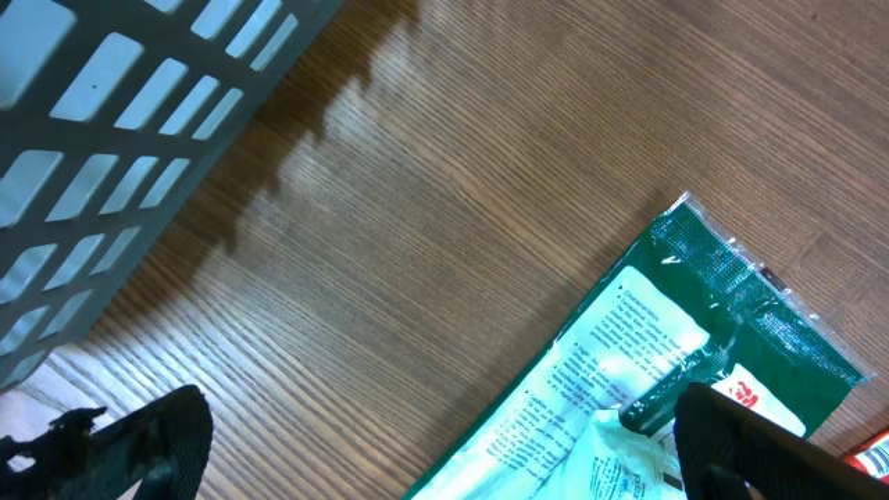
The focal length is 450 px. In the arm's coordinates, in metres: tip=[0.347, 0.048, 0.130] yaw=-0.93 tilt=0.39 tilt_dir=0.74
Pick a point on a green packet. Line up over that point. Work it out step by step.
Green packet: pixel (689, 317)
Where the gripper would land: (455, 298)
Error right in the picture ≈ 0.115 m
Error up in the picture ≈ -0.006 m
Picture right, in the arm's axes = (cos(yaw), sin(yaw)) = (cos(-0.93), sin(-0.93)) = (0.598, -0.802)
Picture up, in the arm's axes = (-sin(yaw), cos(yaw)) = (0.802, 0.598)
Move = error right × picture right + error up × picture up = 0.115 × (0.598, -0.802) + (-0.006) × (0.802, 0.598) = (0.064, -0.096) m
Target = tip + move = (0.347, 0.048) + (0.064, -0.096) = (0.411, -0.048) m
Length of the move = √(0.064² + (-0.096)²) = 0.115 m
Lined up before the move (within 0.02 m)? 0.115 ≥ 0.02, so no
